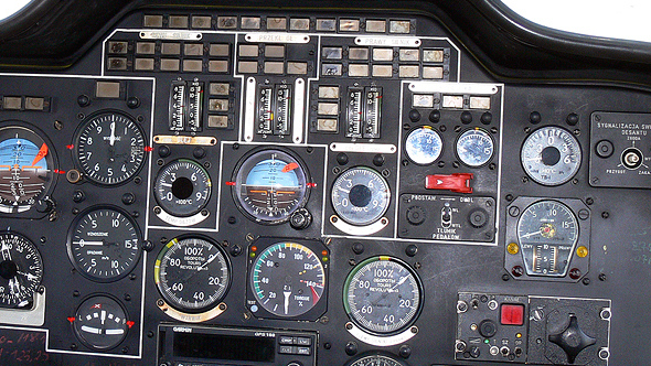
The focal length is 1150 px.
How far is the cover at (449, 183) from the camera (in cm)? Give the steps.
Opposite edges: (425, 183), (472, 183)
True size ≈ 4.5 cm
Size in the image = 472 - 425 = 47 px
Distance from the camera = focal length * true size / size in the image = 1150 * 4.5 / 47 = 110.1 cm
